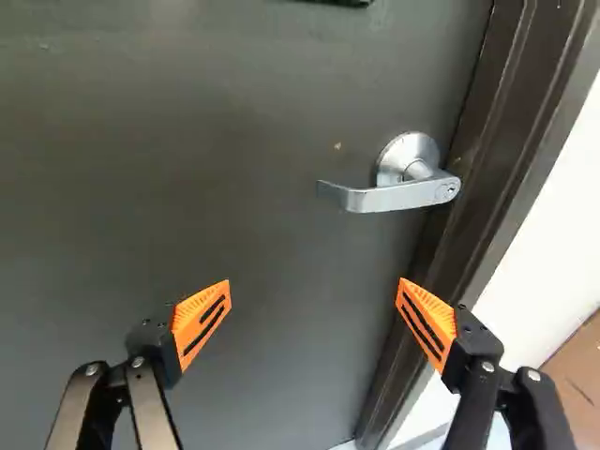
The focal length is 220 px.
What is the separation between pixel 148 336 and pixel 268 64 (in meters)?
0.209

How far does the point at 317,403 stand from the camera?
0.540 m

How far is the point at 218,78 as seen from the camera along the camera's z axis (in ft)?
0.587

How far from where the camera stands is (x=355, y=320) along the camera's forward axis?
410 mm

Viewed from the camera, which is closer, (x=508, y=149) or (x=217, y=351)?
(x=508, y=149)

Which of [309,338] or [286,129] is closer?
[286,129]

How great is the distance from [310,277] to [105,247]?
23.5cm

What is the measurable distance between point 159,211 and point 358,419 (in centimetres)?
83.2

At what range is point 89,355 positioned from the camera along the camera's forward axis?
0.281m

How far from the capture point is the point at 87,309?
9.90 inches

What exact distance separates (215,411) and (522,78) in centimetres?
64.7

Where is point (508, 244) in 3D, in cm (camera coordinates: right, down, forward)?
(24.6, 1.2, 27.0)

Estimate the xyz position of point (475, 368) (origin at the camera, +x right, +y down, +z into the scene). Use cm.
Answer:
(7.8, 6.3, 10.3)

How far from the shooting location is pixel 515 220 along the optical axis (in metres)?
0.249

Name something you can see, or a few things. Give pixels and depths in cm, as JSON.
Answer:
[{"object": "lever handle", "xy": [398, 193], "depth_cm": 20.6}]

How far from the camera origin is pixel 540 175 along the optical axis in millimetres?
223

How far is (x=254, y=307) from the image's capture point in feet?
1.043

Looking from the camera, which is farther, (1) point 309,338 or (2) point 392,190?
(1) point 309,338
